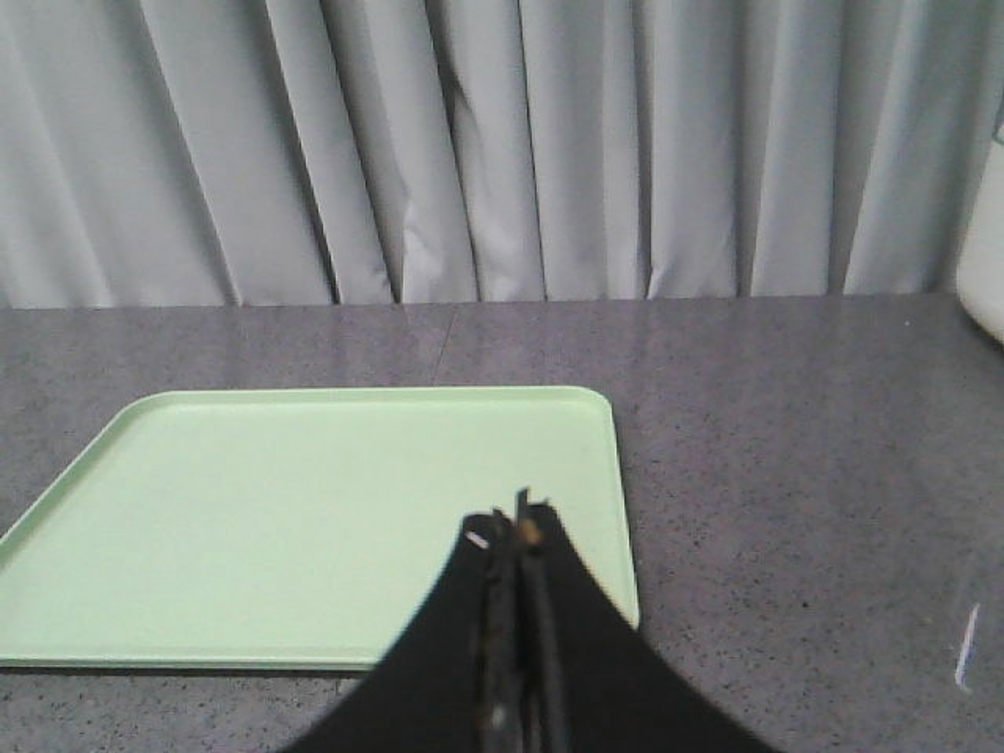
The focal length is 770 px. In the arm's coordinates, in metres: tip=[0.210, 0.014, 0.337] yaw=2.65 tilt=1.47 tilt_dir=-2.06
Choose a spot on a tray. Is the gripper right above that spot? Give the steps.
Tray: at (262, 529)
Going straight down, the gripper lands: below the picture
Error right in the picture ~ -0.166 m
Error up in the picture ~ 0.287 m
Picture right, in the arm's axes = (cos(yaw), sin(yaw)) = (cos(2.65), sin(2.65)) = (-0.882, 0.472)
Picture up, in the arm's axes = (-sin(yaw), cos(yaw)) = (-0.472, -0.882)
Move = error right * picture right + error up * picture up = -0.166 * (-0.882, 0.472) + 0.287 * (-0.472, -0.882) = (0.011, -0.331) m
Goal = tip + move = (0.210, 0.014) + (0.011, -0.331) = (0.221, -0.317) m
Distance to move = sqrt(0.011**2 + (-0.331)**2) = 0.331 m
Lined up (within 0.02 m)? 0.331 >= 0.02, so no
